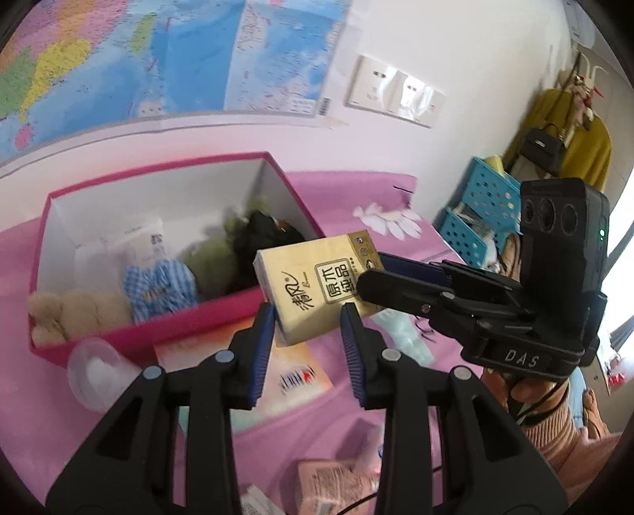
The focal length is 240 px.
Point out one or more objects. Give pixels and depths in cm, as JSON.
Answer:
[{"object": "soft toys", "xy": [158, 283], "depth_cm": 19.7}, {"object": "yellow tissue pack", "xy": [317, 283], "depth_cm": 12.7}, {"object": "pink box", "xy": [197, 317], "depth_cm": 15.4}]

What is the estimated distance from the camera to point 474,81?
368 mm

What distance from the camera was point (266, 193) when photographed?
30.7 cm

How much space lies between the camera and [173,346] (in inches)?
6.20

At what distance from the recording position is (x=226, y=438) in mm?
45

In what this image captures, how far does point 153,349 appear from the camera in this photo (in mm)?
152

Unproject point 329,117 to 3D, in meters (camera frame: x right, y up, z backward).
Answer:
(0.033, 0.196, -0.325)

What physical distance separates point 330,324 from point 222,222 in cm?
24.0

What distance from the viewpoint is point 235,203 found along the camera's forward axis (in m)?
0.322

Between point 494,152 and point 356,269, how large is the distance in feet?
3.152

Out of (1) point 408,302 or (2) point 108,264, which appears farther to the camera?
(2) point 108,264

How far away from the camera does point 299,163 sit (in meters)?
0.367

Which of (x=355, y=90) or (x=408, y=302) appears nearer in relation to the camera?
(x=408, y=302)

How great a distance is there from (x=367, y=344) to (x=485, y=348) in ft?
0.183

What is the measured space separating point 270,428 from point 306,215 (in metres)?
0.209

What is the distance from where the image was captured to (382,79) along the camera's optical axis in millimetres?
298

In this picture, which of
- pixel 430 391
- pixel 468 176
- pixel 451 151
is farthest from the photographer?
pixel 468 176

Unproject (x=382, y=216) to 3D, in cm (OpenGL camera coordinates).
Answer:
(14.5, 6.5, -45.4)
